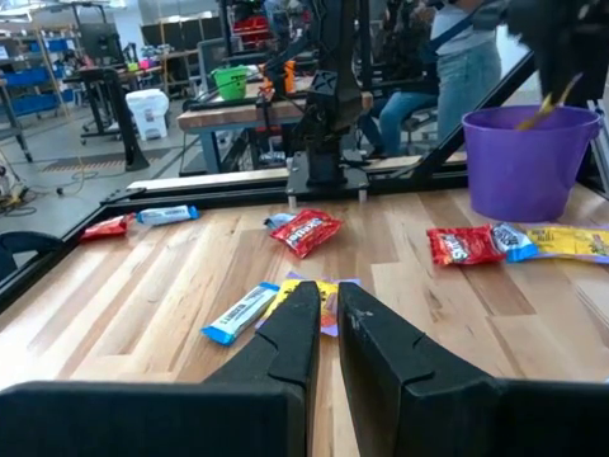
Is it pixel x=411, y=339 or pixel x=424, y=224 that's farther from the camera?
Probably pixel x=424, y=224.

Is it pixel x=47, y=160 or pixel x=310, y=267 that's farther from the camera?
Probably pixel x=47, y=160.

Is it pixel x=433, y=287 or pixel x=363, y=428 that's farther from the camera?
Probably pixel x=433, y=287.

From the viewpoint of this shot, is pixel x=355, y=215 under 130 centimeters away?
Yes.

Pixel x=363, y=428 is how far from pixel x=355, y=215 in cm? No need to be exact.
Looks like 51 centimeters.

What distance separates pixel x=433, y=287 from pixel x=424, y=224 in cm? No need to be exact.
It comes to 15 centimeters.

